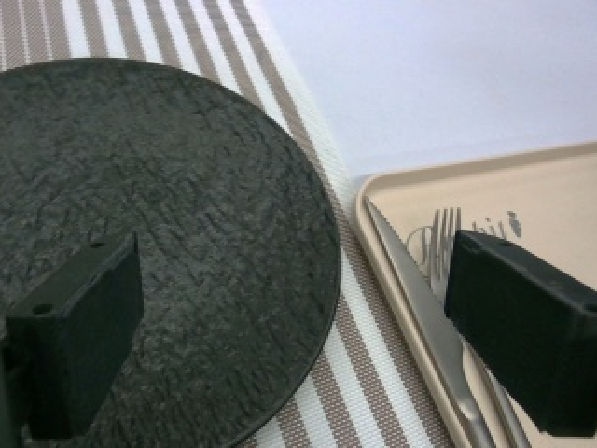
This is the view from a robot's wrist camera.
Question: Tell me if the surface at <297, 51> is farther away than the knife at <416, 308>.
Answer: yes

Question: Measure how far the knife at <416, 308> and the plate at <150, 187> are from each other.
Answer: 16 centimetres

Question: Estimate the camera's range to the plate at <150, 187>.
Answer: 20 centimetres

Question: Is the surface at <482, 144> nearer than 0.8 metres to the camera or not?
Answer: yes

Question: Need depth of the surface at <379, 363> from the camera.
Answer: 21 centimetres

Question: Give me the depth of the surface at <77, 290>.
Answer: 6 centimetres

